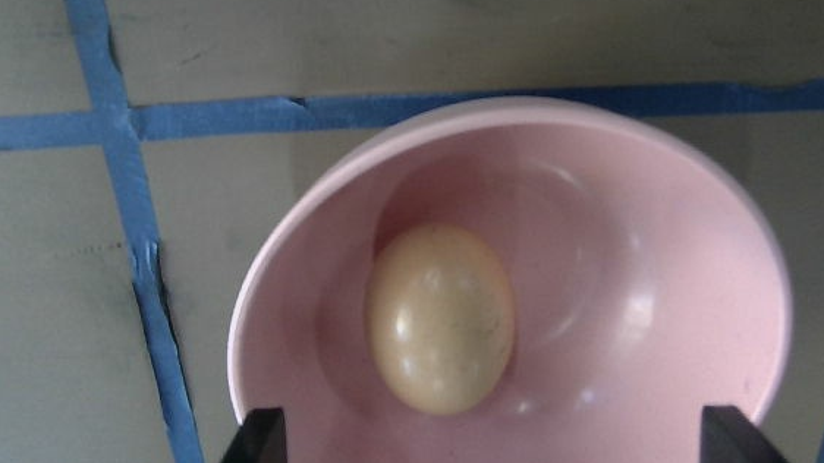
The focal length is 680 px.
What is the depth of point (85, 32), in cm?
17.7
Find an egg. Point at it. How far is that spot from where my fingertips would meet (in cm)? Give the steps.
Where the fingertips would meet: pixel (488, 423), depth ≈ 16.0 cm
Egg: pixel (440, 298), depth ≈ 18.0 cm
Ahead = object depth − fingertip depth = 18.0 − 16.0 = 2.0 cm
Right of the fingertips ≈ -1.1 cm
Down from the fingertips ≈ -2.6 cm
Total distance = √(ahead² + right² + down²) = √(2.0² + (-1.1)² + (-2.6)²) = 3.5 cm
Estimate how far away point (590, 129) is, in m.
0.147
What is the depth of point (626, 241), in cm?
19.2
